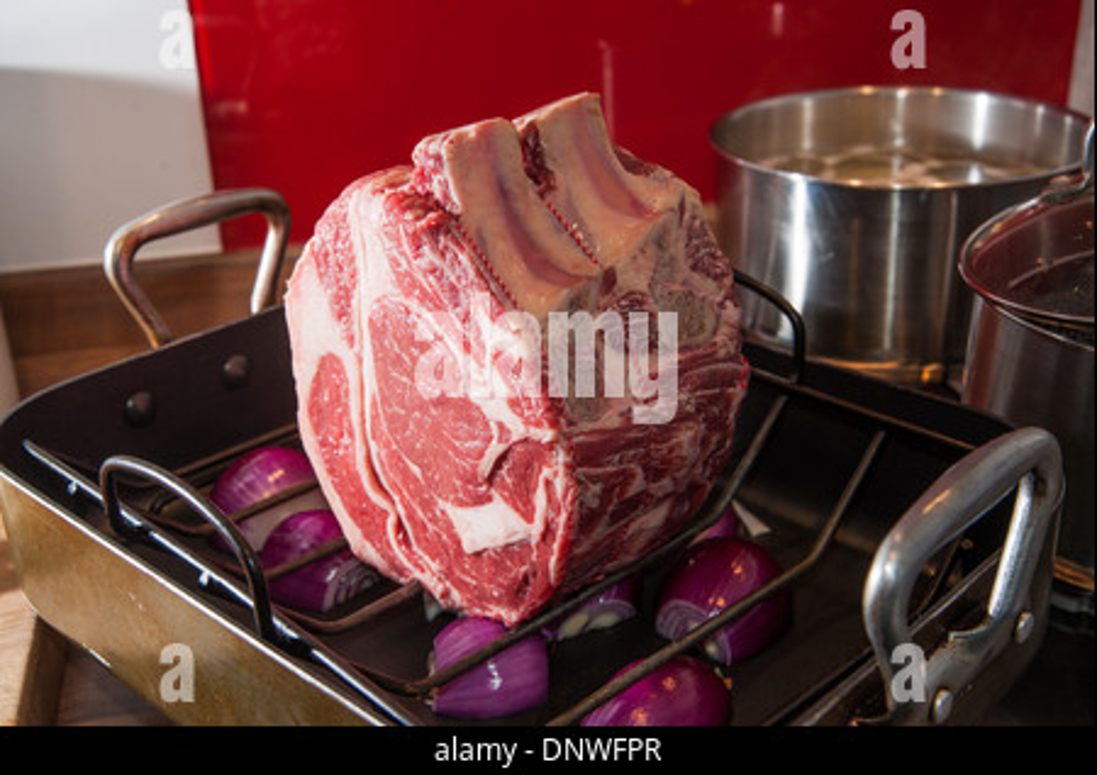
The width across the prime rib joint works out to 18.9 centimeters.
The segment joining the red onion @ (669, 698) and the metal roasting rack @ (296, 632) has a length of 15.0 centimeters.
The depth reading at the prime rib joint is 71.0 centimeters.
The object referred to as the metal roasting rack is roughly 36.3 centimeters long.
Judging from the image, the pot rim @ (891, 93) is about 23.4 centimeters long.
